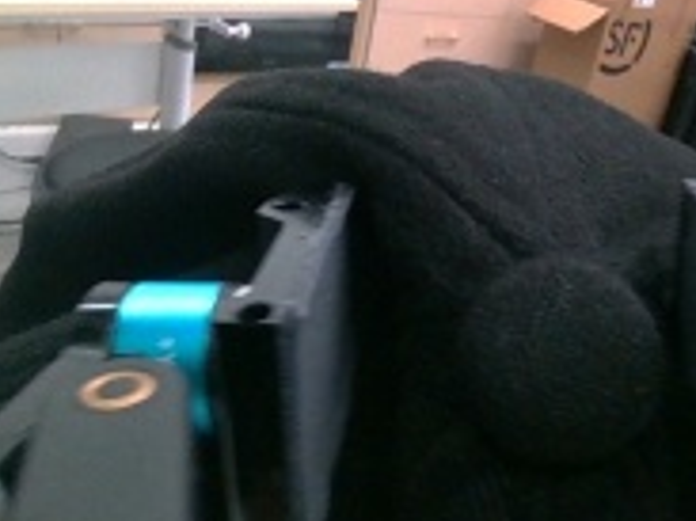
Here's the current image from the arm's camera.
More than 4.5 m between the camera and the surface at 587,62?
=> No.
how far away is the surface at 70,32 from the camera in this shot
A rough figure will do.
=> 1.6 m.
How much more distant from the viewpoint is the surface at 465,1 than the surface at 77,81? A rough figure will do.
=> 1.1 m.
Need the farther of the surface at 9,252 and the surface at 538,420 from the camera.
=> The surface at 9,252.
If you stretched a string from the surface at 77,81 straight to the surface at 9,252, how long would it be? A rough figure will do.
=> 0.4 m.
